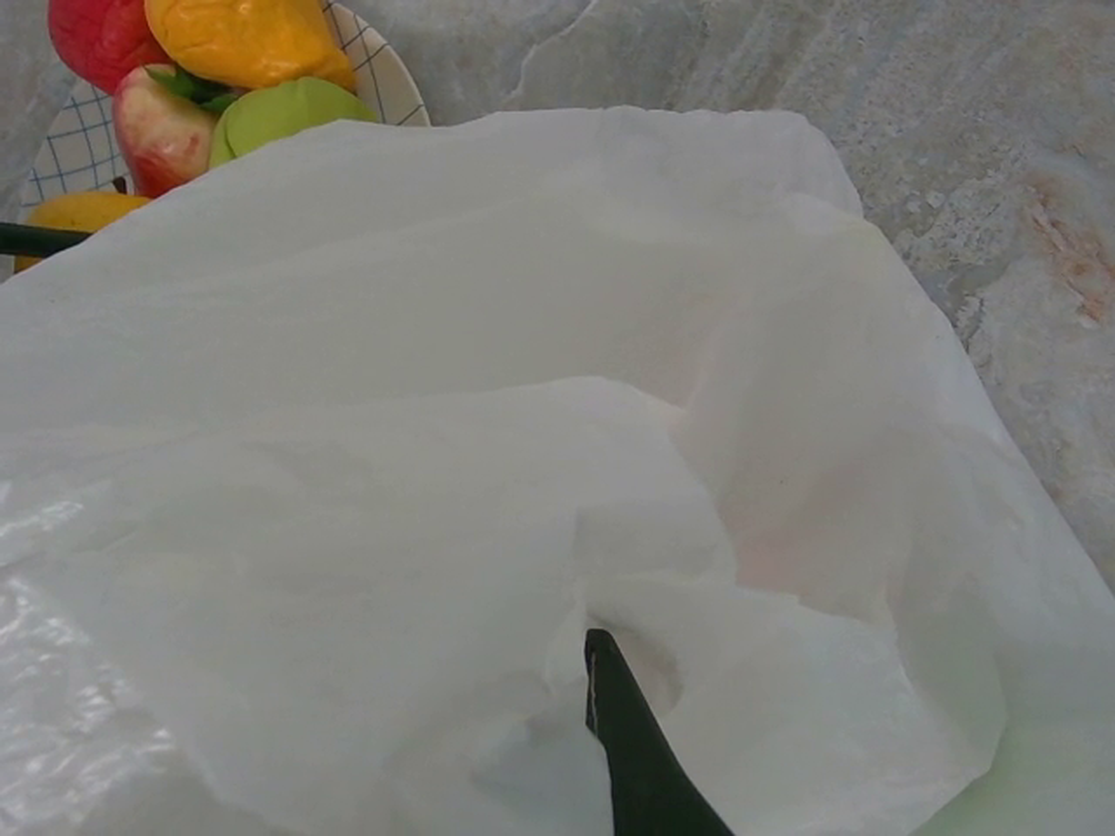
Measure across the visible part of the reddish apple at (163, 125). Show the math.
Real size ≈ 4.0 cm
Endpoints: (118, 144), (204, 109)
Apparent size = √((204 − 118)² + (144 − 109)²) = 93 px
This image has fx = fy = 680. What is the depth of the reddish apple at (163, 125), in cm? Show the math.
Depth = focal length × real size ÷ apparent size = 680 × 4.0 ÷ 93 = 29.2 cm
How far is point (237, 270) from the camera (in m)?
0.178
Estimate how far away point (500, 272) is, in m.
0.185
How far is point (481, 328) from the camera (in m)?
0.182
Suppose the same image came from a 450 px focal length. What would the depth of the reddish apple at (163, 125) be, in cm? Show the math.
Depth = focal length × real size ÷ apparent size = 450 × 4.0 ÷ 93 = 19.4 cm
